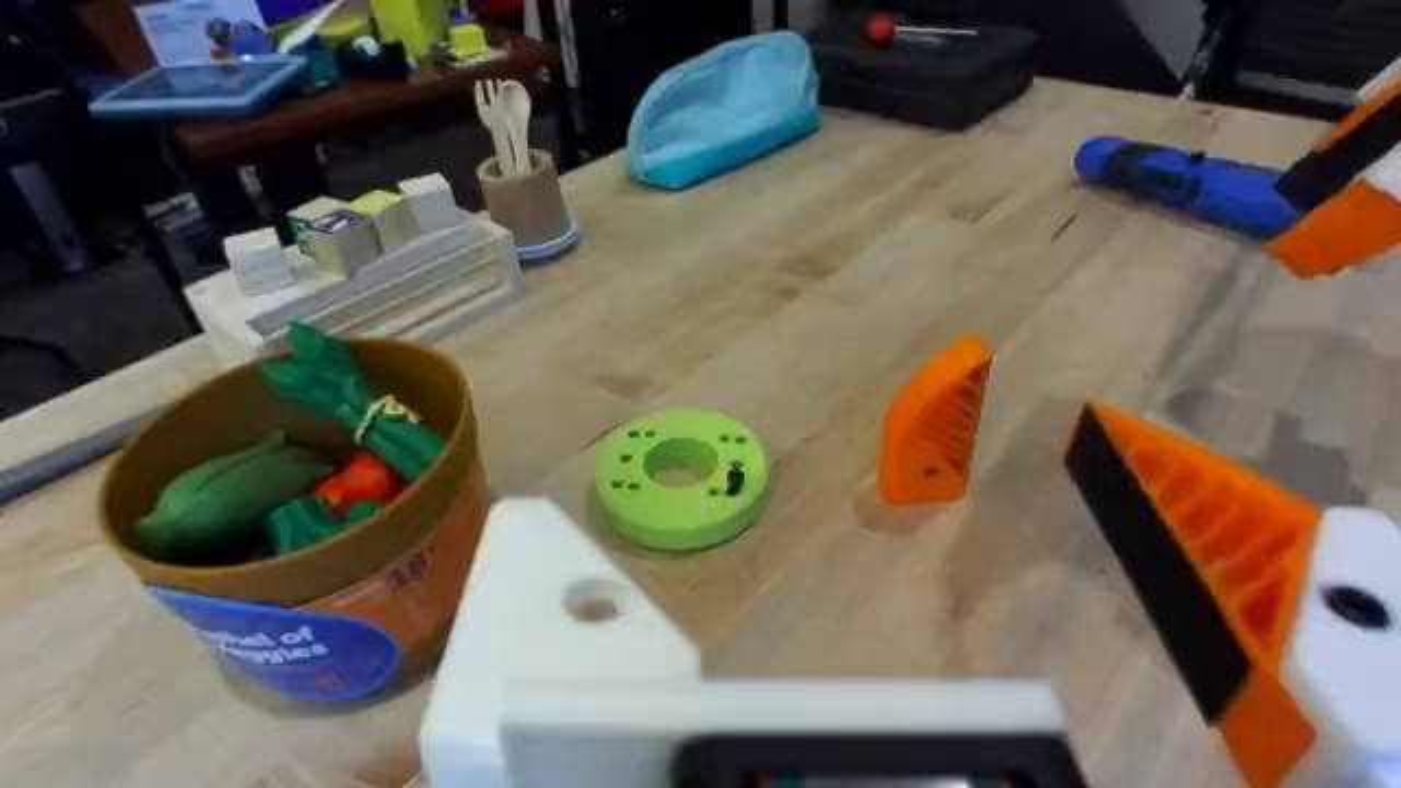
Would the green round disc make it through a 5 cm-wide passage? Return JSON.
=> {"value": false}
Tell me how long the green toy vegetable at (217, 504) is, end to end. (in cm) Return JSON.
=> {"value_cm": 7.7}
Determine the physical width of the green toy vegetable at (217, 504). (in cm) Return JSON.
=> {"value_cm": 3.5}
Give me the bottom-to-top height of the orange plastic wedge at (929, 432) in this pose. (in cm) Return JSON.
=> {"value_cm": 8.4}
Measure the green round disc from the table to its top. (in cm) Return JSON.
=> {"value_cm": 2.2}
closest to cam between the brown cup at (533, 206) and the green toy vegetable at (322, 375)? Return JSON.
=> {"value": "green toy vegetable"}
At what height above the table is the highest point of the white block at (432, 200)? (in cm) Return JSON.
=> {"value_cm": 8.0}
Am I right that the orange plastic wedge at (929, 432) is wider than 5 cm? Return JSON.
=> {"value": false}
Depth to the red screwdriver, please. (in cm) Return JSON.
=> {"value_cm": 82.4}
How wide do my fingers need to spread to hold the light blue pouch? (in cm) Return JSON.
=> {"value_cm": 9.8}
